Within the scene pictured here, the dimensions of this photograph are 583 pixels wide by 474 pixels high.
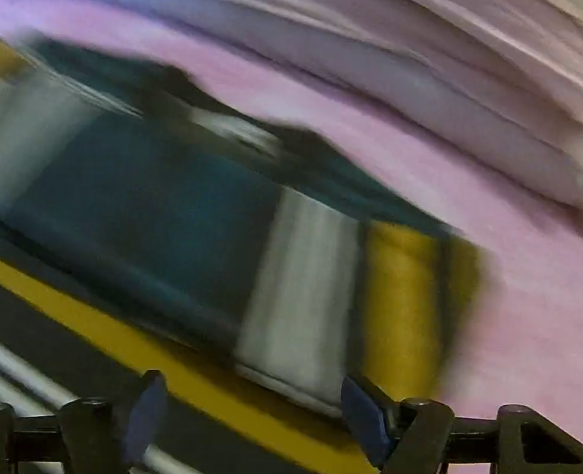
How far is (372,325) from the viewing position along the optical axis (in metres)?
0.256

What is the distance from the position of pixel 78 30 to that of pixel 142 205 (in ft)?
0.977

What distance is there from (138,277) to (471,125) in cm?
39.8

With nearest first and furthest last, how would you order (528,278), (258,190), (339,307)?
(339,307) < (258,190) < (528,278)

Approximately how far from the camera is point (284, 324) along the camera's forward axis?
0.236 metres

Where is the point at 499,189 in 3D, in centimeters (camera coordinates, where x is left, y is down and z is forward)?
(-24.6, -5.9, 48.8)

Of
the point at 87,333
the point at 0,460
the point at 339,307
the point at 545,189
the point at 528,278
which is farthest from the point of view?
the point at 545,189

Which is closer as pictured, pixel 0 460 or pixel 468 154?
pixel 0 460

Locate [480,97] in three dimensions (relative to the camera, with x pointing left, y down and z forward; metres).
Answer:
(-0.206, -0.152, 0.441)

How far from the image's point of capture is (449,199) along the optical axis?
0.431 meters

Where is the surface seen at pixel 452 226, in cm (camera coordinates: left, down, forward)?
(-15.0, -1.1, 40.0)

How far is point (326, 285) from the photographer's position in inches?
10.54

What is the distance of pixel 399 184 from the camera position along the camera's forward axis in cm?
41.2

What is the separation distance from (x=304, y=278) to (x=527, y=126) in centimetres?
34.6

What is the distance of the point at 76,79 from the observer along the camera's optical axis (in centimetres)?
32.9

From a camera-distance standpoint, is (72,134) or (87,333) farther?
(72,134)

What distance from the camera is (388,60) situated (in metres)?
0.443

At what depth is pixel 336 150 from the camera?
1.306 feet

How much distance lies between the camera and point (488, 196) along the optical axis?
467 millimetres

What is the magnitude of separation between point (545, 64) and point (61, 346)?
47.4cm

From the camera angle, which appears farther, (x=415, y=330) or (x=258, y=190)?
(x=258, y=190)

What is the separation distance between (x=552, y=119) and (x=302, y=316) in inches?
14.74

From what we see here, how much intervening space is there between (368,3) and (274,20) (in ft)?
0.327
